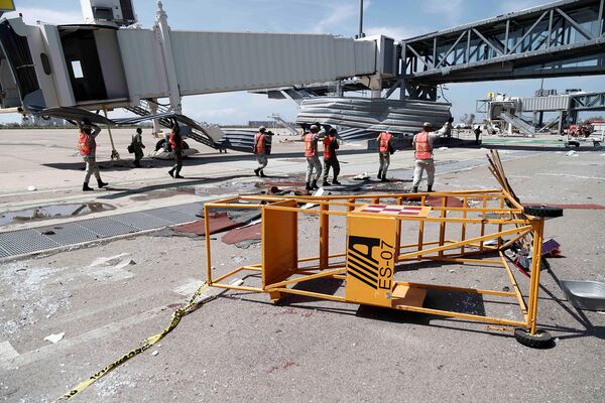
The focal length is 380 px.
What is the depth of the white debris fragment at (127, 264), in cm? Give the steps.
Edges: (115, 266), (134, 261)
True size ~ 27.7 cm
Size in the image = sqrt((134 - 115)**2 + (266 - 261)**2) = 20 px
Distance = focal length * true size / size in the image = 380 * 27.7 / 20 = 526.3 cm
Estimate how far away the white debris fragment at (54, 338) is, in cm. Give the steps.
Edges: (43, 339), (64, 334)
True size ~ 19.1 cm
Size in the image = sqrt((64 - 43)**2 + (339 - 334)**2) = 22 px
Distance = focal length * true size / size in the image = 380 * 19.1 / 22 = 329.9 cm
